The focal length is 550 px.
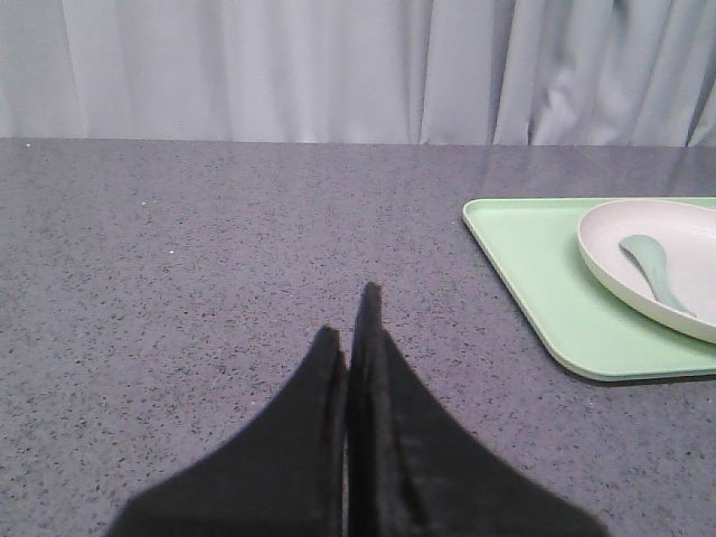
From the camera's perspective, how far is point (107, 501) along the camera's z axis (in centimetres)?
28.7

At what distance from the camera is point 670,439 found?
0.346m

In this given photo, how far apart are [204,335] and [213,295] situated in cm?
4.7

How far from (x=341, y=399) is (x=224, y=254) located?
1.351 feet

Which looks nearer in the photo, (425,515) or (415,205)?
(425,515)

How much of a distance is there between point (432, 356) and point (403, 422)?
1.063ft

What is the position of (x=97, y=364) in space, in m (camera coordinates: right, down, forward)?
(-0.175, 0.081, 0.370)

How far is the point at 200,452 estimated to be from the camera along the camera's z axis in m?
0.315

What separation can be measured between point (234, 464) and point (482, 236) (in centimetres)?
50.2

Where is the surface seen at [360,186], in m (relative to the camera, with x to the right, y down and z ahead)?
(0.002, -0.067, 0.643)

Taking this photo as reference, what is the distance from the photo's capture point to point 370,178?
0.664m

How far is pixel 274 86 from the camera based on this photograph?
0.712 meters

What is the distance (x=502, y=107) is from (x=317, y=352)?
2.377 feet

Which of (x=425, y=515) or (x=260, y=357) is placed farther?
(x=260, y=357)

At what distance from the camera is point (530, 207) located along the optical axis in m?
0.607

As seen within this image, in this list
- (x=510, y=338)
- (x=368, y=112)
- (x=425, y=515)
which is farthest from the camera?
(x=368, y=112)

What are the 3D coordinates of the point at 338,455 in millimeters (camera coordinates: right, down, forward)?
(-3, 32, 84)

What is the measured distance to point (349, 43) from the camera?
69.7 centimetres

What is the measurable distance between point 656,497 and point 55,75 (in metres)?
0.726

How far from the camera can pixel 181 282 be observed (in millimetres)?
455

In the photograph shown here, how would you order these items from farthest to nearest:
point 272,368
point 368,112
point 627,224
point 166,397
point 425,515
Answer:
point 368,112 → point 627,224 → point 272,368 → point 166,397 → point 425,515

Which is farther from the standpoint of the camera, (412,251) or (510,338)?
(412,251)

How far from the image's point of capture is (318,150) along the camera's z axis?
732mm
